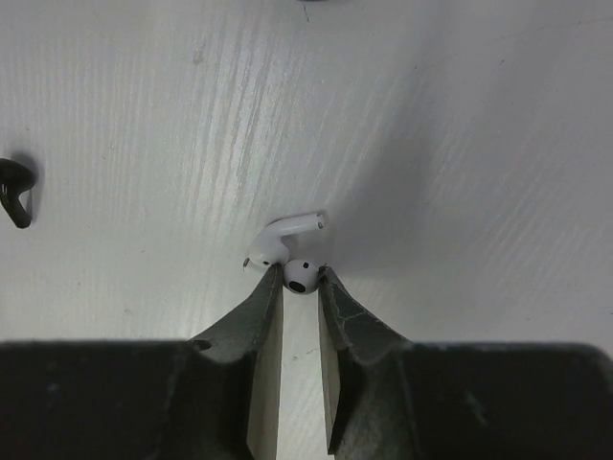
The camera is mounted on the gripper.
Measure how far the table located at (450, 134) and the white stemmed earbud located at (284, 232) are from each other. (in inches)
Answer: ~2.7 inches
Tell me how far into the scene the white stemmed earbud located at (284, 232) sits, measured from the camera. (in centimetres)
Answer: ~14.8 centimetres
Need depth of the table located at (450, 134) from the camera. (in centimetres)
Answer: ~12.5 centimetres
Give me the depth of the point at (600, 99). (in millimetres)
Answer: ~114 millimetres
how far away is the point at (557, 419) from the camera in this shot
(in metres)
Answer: ~0.030 metres
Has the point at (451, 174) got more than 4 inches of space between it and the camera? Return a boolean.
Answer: true
